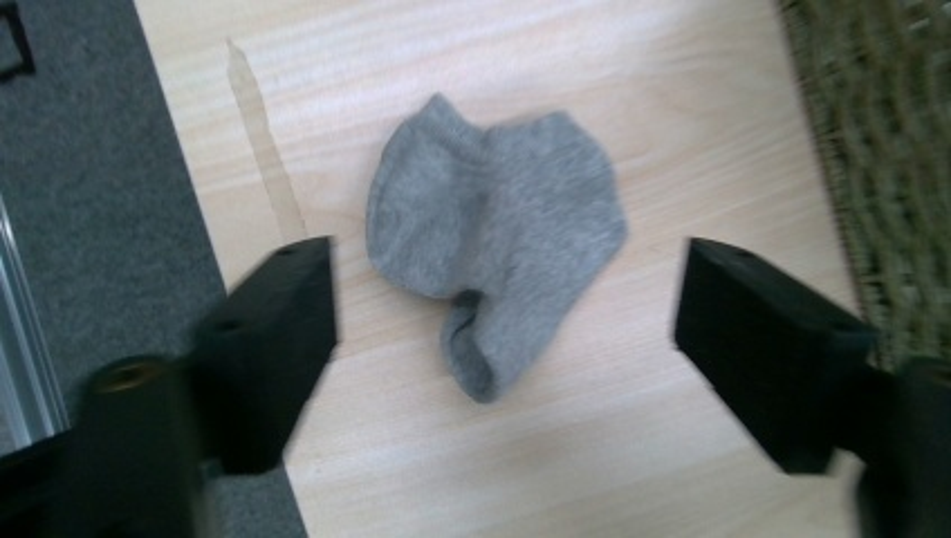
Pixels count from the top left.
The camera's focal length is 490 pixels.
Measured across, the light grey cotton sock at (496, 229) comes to 8.9 cm.
